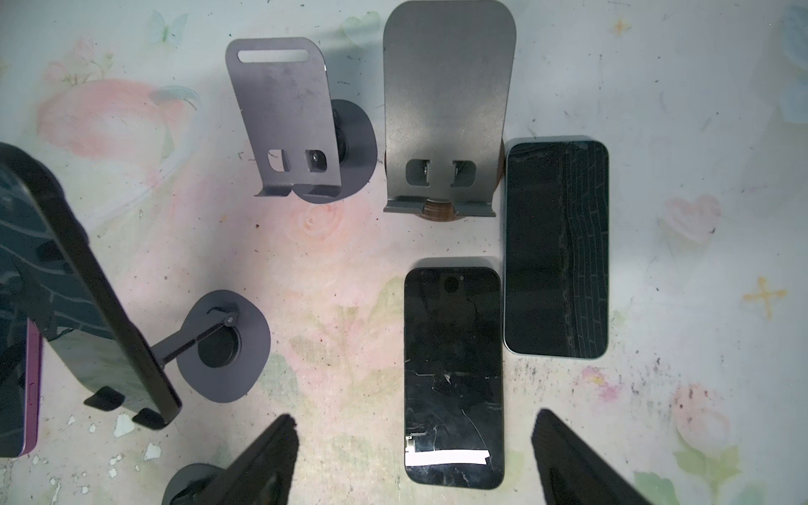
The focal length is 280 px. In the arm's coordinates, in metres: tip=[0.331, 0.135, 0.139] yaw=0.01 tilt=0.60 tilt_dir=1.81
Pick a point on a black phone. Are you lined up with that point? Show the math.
Black phone: pixel (453, 299)
Going straight down, the gripper lands at: (432, 355)
Offset right in the image ≈ 0.016 m
Offset up in the image ≈ 0.039 m
Image right, in the arm's axes = (cos(yaw), sin(yaw)) = (cos(0.01), sin(0.01)) = (1.000, 0.010)
Image up, in the arm's axes = (-sin(yaw), cos(yaw)) = (-0.010, 1.000)
Move = offset right × image right + offset up × image up = 0.016 × (1.000, 0.010) + 0.039 × (-0.010, 1.000) = (0.016, 0.039) m
Target = tip + move = (0.331, 0.135) + (0.016, 0.039) = (0.347, 0.174) m
Length of the move = √(0.016² + 0.039²) = 0.042 m
Lined up (within 0.02 m)? 0.042 ≥ 0.02, so no
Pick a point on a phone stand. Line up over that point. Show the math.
Phone stand: pixel (312, 137)
Going straight down, the gripper lands at: (432, 355)
Offset right in the image ≈ -0.072 m
Offset up in the image ≈ 0.136 m
Image right, in the arm's axes = (cos(yaw), sin(yaw)) = (cos(0.01), sin(0.01)) = (1.000, 0.010)
Image up, in the arm's axes = (-sin(yaw), cos(yaw)) = (-0.010, 1.000)
Move = offset right × image right + offset up × image up = -0.072 × (1.000, 0.010) + 0.136 × (-0.010, 1.000) = (-0.073, 0.135) m
Target = tip + move = (0.331, 0.135) + (-0.073, 0.135) = (0.258, 0.270) m
Length of the move = √((-0.073)² + 0.135²) = 0.153 m
Lined up already (within 0.02 m)? 0.153 ≥ 0.02, so no
